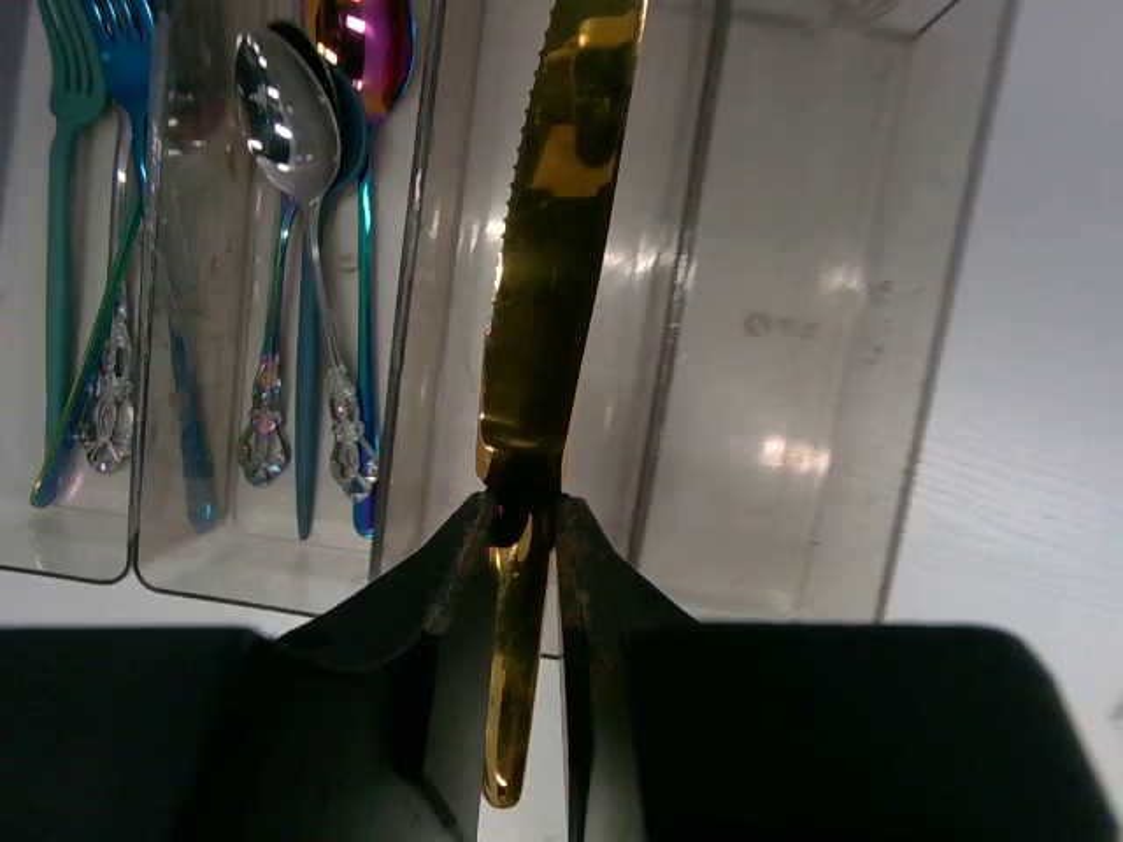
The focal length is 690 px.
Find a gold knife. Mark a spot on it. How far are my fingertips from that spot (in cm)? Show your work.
Where the fingertips would meet: pixel (529, 510), depth ≈ 14.9 cm
Gold knife: pixel (558, 209), depth ≈ 11.7 cm
Ahead = object depth - fingertip depth = 11.7 - 14.9 = -3.2 cm
Right of the fingertips ≈ 0.6 cm
Down from the fingertips ≈ -5.5 cm
Distance = √(ahead² + right² + down²) = √((-3.2)² + 0.6² + (-5.5)²) = 6.4 cm
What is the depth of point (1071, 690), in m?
0.272
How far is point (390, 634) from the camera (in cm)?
7.5
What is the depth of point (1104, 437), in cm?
26.0
